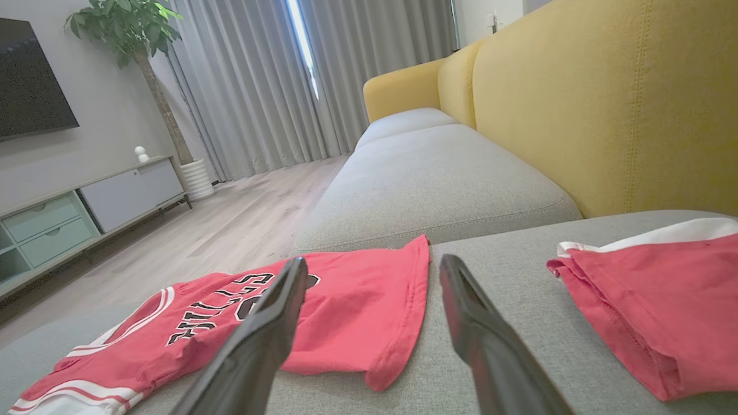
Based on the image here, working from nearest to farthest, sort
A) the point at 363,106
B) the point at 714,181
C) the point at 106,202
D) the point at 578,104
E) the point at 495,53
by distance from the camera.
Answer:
the point at 714,181 → the point at 578,104 → the point at 495,53 → the point at 106,202 → the point at 363,106

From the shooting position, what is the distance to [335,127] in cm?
369.6

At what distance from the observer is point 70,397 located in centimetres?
27.5

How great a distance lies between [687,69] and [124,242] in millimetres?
3019

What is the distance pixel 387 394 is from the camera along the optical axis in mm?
217

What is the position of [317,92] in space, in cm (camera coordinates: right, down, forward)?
(-54.6, -121.2, 360.3)

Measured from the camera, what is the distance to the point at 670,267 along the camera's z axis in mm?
234

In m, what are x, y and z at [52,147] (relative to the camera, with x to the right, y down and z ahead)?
(-2.165, -0.416, 2.214)

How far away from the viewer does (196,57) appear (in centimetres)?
357.3

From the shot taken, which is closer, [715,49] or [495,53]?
[715,49]

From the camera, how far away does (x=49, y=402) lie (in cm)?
27.4

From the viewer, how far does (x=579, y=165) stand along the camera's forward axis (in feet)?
1.975

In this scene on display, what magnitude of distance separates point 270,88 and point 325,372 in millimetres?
3795

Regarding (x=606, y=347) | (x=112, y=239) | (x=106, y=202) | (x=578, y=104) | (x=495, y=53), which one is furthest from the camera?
(x=112, y=239)

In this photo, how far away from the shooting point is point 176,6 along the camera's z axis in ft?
11.247

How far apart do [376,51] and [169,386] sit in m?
3.596

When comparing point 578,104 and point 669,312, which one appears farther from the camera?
point 578,104

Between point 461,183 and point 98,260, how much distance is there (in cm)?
252.5

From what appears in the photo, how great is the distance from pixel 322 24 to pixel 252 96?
1035 millimetres

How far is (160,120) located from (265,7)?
4.944 feet

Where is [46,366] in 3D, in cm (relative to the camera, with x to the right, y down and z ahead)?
(-38.8, 19.0, 36.1)

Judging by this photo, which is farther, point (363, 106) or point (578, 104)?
point (363, 106)

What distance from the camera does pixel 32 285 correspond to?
1.903 meters
